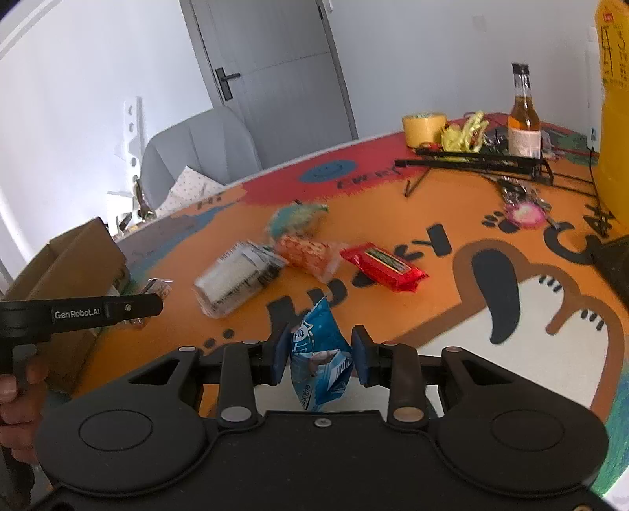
Is it the red-orange packet at 383,267 or the yellow tape roll at 422,128 that's farther from the camera? Use a full sentence.

Comparing the yellow tape roll at 422,128 and the red-orange packet at 383,267, the more distant object is the yellow tape roll.

I want to know how far the blue snack bag at 322,363 is from the cardboard box at 79,263. Give it in cm. Roughly is fine. Use a full sentence.

The direct distance between the blue snack bag at 322,363 and the cardboard box at 79,263 works out to 31cm.

Does the width of the red-orange packet at 383,267 exceed 1.1cm? Yes or no?

yes

